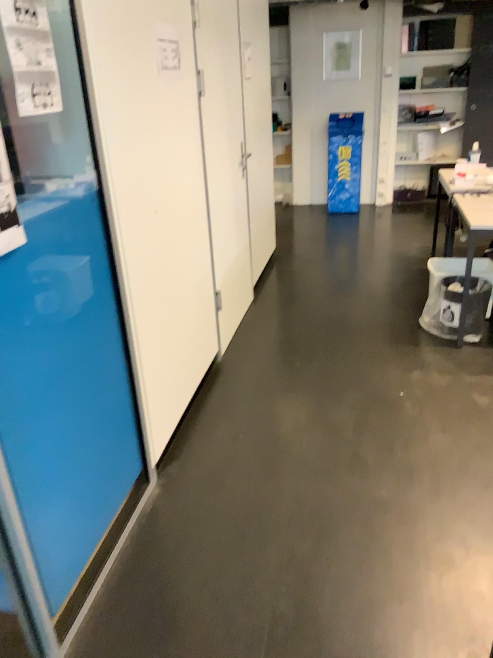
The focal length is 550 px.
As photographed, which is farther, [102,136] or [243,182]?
[243,182]

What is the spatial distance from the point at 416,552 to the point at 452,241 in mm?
2389

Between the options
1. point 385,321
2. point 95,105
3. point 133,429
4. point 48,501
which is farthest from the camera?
point 385,321

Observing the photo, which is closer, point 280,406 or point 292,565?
point 292,565

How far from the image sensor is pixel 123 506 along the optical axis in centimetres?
211

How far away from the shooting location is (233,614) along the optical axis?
1.69 metres

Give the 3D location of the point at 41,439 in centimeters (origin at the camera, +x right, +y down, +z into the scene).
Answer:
(-56, 32, 151)

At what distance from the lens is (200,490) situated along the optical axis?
2209mm

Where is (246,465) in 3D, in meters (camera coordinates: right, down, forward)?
(0.00, 0.61, 2.34)

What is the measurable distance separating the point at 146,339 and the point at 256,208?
229cm

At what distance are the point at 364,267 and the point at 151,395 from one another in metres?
2.88

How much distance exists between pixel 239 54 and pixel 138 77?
1.75 metres

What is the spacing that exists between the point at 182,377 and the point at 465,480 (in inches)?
51.5

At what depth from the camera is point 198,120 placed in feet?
8.92

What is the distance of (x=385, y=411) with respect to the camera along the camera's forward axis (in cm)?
265

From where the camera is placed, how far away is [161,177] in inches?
88.3

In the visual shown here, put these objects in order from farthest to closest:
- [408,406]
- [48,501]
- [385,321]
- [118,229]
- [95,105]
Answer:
[385,321]
[408,406]
[118,229]
[95,105]
[48,501]

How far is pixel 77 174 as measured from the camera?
5.83 feet

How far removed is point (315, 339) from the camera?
3406 mm

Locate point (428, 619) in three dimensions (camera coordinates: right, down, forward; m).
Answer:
(0.55, 0.89, 1.64)

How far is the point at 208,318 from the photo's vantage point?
3045 mm

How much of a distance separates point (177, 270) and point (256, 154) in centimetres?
194

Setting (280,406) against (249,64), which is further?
(249,64)
